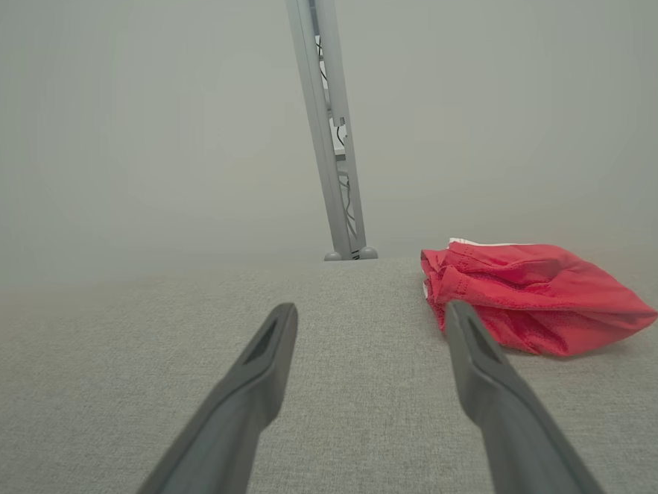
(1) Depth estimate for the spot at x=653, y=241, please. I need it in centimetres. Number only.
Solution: 65.9
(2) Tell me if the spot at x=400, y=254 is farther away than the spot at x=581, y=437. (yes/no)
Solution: Yes
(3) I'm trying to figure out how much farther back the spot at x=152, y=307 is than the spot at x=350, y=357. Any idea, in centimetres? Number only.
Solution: 13.9
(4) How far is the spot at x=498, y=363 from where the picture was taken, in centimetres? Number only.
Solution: 7.5
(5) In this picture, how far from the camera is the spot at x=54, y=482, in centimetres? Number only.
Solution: 22.2
